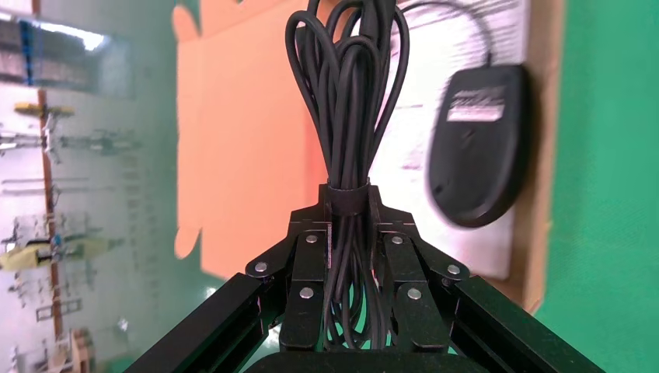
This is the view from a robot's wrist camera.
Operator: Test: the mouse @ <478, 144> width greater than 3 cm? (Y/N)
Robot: Y.
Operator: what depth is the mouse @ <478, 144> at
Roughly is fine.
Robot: That's 8 in.
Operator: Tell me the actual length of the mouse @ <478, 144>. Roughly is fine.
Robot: 4 in end to end.
